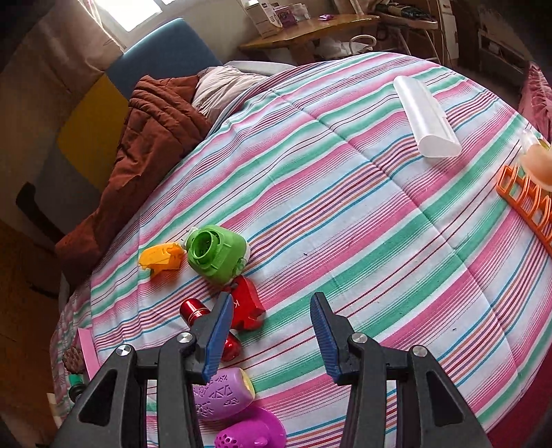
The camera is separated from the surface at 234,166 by 10.5 inches.
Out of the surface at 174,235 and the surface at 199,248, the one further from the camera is the surface at 174,235.
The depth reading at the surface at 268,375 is 5.7 inches.
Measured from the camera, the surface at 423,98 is 6.3 inches away.
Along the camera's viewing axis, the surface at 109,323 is 10.1 inches out.
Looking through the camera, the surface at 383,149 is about 7.4 inches away.
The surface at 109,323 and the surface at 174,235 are 7.8 inches apart.
